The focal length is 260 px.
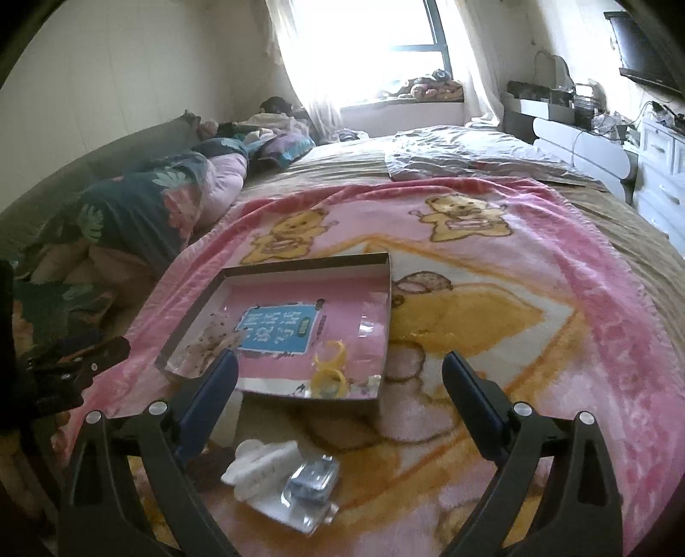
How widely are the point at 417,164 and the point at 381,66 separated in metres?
2.50

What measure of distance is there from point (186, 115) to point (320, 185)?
1736 mm

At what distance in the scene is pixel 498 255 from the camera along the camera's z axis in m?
0.36

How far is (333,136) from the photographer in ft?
7.33

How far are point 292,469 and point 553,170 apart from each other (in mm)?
968

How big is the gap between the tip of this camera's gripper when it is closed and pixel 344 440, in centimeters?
13.6

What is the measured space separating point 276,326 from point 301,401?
0.14 m

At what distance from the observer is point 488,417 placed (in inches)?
2.67

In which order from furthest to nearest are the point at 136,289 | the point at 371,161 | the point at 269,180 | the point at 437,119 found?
1. the point at 437,119
2. the point at 269,180
3. the point at 371,161
4. the point at 136,289

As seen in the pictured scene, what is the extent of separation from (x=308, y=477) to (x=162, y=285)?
0.53 m

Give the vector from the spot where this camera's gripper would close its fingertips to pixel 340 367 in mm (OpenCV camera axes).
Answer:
(-1, 54, 138)

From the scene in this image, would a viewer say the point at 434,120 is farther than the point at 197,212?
Yes

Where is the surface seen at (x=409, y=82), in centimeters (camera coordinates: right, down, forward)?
(72.4, -207.7, 210.1)

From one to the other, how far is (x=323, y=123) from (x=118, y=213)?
2366mm

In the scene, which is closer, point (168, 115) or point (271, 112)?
point (168, 115)

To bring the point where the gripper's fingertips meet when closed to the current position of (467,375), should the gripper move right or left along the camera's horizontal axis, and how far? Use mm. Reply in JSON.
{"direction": "right", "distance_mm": 48}

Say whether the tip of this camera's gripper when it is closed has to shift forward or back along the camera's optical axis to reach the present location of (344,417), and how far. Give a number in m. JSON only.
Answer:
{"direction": "forward", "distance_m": 0.100}

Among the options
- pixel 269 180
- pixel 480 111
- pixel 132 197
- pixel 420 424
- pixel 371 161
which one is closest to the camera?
pixel 420 424

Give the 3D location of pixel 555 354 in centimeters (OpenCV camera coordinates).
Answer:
(23.8, 8.0, 21.0)

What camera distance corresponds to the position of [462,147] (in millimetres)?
936

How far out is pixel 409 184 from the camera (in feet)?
2.04

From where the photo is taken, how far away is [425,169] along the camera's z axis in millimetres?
694

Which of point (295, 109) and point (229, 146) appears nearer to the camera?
point (229, 146)

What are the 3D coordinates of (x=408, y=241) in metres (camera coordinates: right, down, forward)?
(0.120, -0.071, 0.448)

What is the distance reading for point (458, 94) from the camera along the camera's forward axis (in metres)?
1.95

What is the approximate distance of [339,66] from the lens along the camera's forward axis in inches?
85.01

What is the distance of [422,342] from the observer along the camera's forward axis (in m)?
0.28
